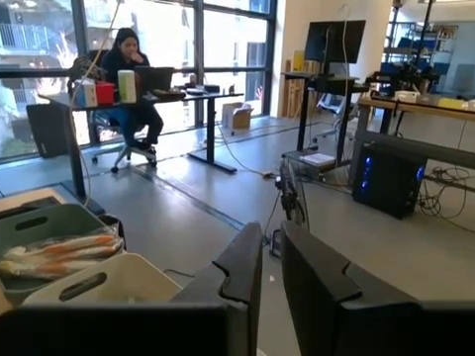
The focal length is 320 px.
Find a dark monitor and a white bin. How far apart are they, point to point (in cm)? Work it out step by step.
Dark monitor: pixel (328, 41), depth ≈ 285.1 cm
White bin: pixel (123, 280), depth ≈ 41.9 cm
Offset across the image ≈ 163.0 cm
Depth offset = 285.1 - 41.9 = 243.2 cm
Total distance = sqrt(offset across the image^2 + depth offset^2) = sqrt(163.0^2 + 243.2^2) = 292.8 cm
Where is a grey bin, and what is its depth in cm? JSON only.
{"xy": [63, 221], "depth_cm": 54.0}
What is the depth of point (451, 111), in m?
2.367
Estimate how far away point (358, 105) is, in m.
3.069
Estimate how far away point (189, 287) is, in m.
0.064
